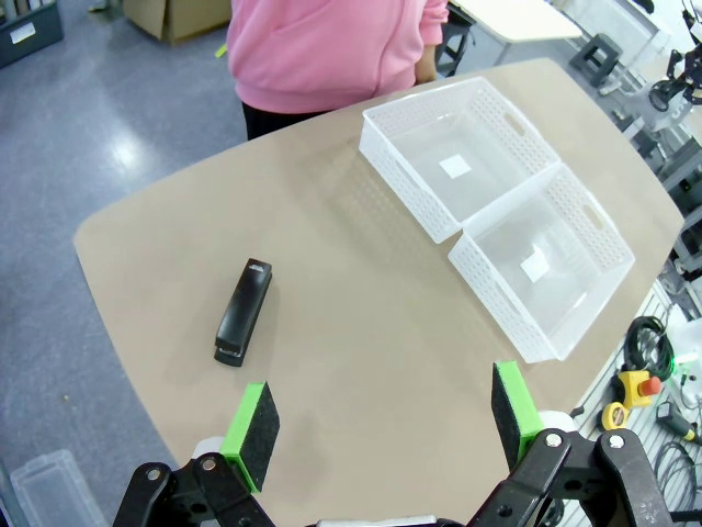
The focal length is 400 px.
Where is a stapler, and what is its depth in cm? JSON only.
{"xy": [244, 311], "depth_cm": 40.2}
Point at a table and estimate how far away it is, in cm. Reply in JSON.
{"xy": [362, 309], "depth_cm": 49.2}
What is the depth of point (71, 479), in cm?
95.3
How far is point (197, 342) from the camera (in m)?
0.43
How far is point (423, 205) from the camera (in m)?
0.53
